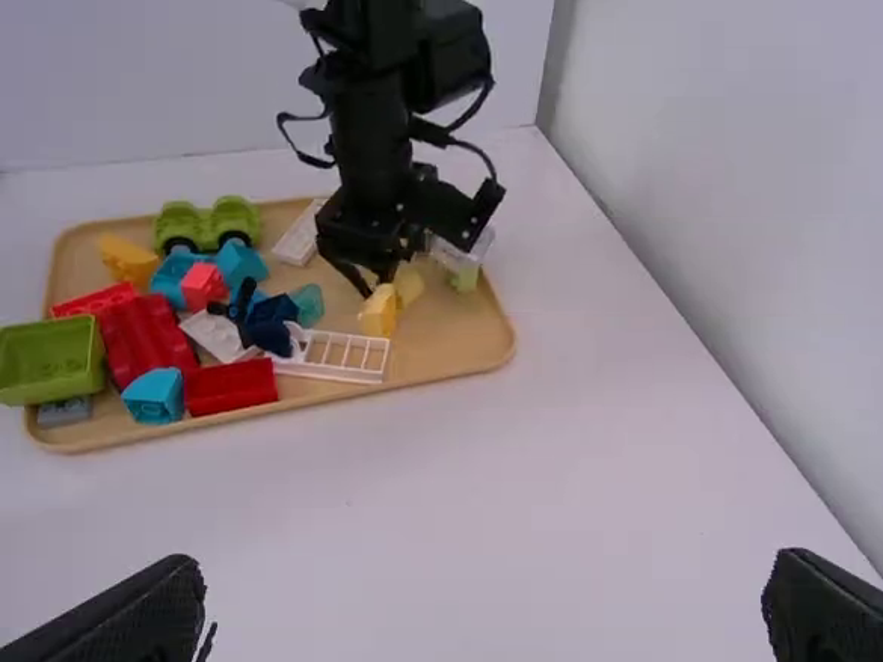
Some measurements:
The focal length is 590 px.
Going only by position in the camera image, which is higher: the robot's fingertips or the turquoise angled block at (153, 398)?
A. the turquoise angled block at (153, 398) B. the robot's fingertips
A. the turquoise angled block at (153, 398)
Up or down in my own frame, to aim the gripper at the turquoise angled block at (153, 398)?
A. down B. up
A. down
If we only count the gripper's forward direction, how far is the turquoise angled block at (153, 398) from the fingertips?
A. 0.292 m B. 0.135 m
A. 0.292 m
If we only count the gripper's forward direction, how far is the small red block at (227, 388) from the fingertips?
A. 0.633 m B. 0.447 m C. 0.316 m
C. 0.316 m
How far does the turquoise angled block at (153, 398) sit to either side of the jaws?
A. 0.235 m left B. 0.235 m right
A. 0.235 m left
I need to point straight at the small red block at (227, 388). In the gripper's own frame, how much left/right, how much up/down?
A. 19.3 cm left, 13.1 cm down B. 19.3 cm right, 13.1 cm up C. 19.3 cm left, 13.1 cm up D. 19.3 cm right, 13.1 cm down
A. 19.3 cm left, 13.1 cm down
